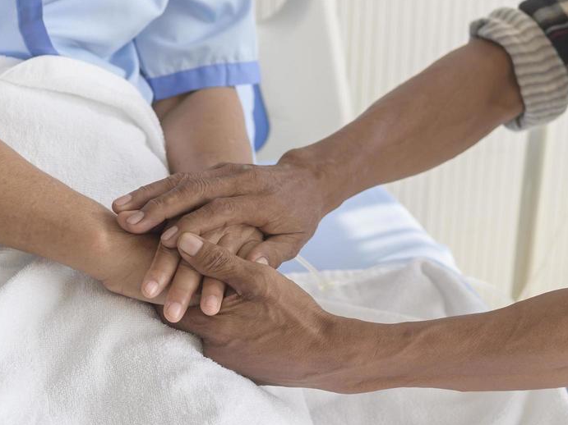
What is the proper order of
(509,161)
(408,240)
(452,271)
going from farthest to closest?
(509,161)
(408,240)
(452,271)

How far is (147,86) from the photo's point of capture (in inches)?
57.9

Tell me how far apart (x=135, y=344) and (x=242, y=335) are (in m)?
0.13

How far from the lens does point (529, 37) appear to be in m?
1.46

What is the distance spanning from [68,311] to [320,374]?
0.26 meters

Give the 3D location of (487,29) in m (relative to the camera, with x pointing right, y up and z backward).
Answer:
(0.28, 0.25, -1.48)

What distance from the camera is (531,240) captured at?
2381 millimetres

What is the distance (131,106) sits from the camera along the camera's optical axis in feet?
4.30

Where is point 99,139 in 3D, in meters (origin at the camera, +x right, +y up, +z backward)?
(-0.22, 0.09, -1.25)

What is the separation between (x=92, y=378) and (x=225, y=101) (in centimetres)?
58

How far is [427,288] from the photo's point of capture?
1.34 metres

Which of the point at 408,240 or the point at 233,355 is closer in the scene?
the point at 233,355

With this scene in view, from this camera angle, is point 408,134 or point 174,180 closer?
point 174,180

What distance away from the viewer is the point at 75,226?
3.61 feet

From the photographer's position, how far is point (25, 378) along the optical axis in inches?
38.2

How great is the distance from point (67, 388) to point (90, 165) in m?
0.34

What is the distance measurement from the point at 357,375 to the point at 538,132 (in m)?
1.32

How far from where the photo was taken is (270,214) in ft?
4.18

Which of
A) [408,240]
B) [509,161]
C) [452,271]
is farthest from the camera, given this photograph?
[509,161]

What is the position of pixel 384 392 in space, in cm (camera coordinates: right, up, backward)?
(11, -20, -118)

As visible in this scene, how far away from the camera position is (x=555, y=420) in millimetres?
1131

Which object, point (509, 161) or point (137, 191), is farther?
point (509, 161)

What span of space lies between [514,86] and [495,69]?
0.04 metres
